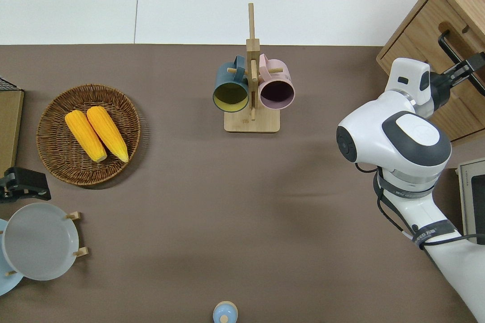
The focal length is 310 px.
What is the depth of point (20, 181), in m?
0.43
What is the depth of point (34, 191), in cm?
47.8
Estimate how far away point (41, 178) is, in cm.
47.8
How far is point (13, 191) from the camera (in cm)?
45.9
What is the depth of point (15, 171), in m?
0.43
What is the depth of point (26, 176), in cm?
45.0
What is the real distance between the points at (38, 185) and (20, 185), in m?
0.03
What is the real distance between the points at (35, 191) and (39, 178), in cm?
2.1
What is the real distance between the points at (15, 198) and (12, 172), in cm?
5.0
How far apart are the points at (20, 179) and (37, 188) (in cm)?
3.2
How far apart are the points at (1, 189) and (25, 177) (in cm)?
3.1
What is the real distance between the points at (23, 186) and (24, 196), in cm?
3.8
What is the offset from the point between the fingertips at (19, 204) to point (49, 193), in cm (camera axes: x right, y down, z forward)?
5.2, -2.0, -0.5
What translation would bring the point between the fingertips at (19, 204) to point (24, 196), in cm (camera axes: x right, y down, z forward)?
4.6, -2.0, -5.0
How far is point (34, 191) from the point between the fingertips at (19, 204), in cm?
7.2
